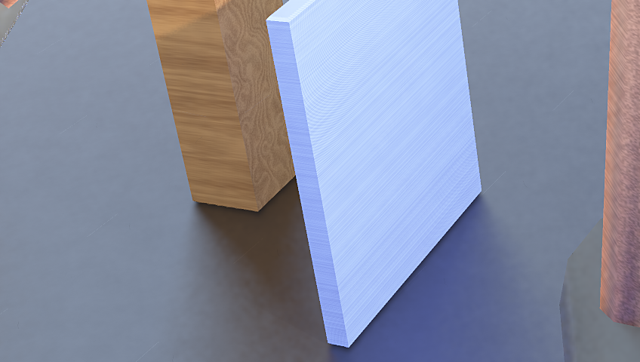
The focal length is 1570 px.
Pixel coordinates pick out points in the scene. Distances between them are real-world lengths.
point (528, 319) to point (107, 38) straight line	1.45m.
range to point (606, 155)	0.51m.
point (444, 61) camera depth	2.37m.
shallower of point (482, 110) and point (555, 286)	Point (555, 286).
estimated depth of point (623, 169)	0.49m.
